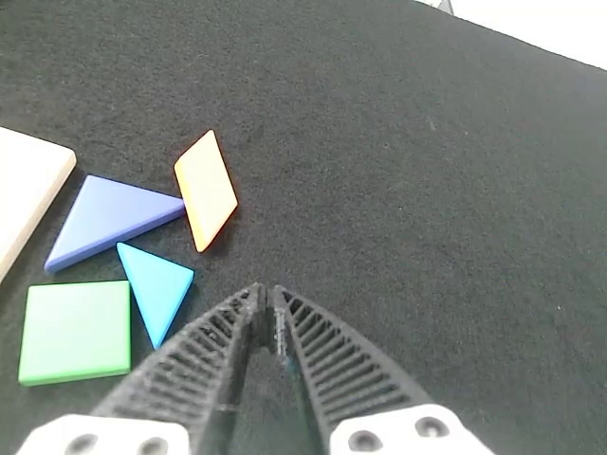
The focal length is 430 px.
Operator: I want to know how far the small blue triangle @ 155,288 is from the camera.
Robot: About 17.7 centimeters.
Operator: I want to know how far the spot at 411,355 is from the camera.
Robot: About 20.2 centimeters.
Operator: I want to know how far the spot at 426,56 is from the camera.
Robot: About 32.6 centimeters.
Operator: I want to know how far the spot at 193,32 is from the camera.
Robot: About 26.4 centimeters.
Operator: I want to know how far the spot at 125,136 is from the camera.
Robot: About 21.5 centimeters.
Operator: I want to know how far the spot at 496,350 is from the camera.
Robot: About 21.7 centimeters.
